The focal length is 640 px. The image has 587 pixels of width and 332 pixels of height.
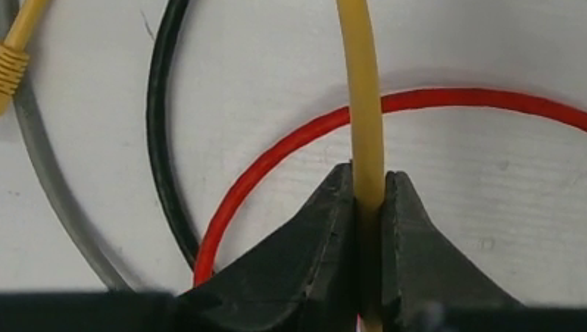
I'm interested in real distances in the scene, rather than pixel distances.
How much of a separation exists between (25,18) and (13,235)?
90 mm

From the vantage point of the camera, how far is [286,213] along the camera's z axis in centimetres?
23.0

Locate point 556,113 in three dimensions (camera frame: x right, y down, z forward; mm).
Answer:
(80, -15, 183)

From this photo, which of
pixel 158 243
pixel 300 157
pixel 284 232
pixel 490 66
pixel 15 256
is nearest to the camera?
pixel 284 232

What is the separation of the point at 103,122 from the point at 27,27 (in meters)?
0.040

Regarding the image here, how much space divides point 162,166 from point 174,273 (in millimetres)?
46

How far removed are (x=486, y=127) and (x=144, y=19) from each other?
0.383 feet

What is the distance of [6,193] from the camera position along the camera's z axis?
0.855ft

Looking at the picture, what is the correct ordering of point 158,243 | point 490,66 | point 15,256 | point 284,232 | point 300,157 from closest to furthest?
point 284,232
point 490,66
point 300,157
point 158,243
point 15,256

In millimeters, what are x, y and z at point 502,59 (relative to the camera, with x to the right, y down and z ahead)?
(64, -32, 186)

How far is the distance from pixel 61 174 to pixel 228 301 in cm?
19.0

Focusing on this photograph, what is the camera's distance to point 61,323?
3.6cm

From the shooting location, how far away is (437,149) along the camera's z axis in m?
0.204

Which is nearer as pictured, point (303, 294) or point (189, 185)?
point (303, 294)

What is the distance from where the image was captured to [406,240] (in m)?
0.098

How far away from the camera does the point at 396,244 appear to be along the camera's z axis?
0.316 feet

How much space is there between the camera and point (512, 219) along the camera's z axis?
206 millimetres

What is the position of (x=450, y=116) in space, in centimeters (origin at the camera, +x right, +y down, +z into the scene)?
(5.0, -1.6, 19.8)

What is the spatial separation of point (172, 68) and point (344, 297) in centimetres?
13.7

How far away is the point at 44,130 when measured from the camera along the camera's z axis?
9.62 inches

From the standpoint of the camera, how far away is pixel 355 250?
11.9cm

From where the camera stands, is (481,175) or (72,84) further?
(72,84)

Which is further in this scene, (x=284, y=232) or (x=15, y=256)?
(x=15, y=256)
